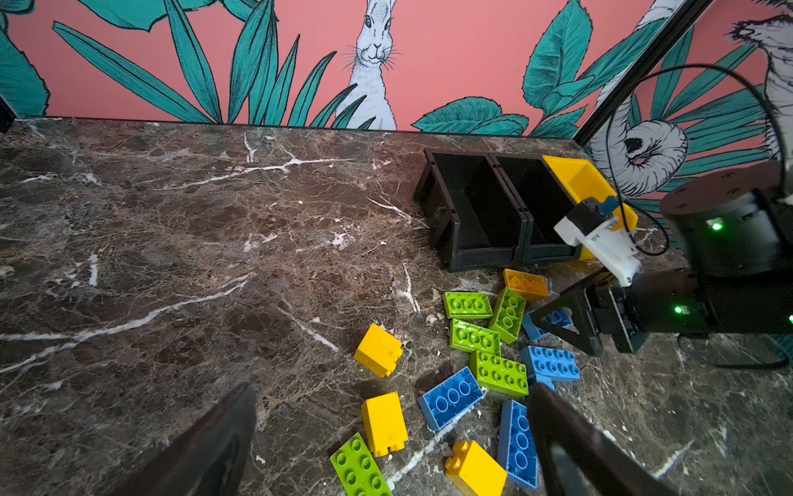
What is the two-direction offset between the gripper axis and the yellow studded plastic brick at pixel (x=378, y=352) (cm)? Left by 0.8 cm, down by 14.1 cm
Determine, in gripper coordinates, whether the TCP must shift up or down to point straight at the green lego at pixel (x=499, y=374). Down
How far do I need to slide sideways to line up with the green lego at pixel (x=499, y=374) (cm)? Right by 13.1 cm
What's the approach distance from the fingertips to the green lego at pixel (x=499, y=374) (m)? 0.158 m
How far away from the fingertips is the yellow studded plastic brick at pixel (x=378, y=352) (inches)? 8.1 in
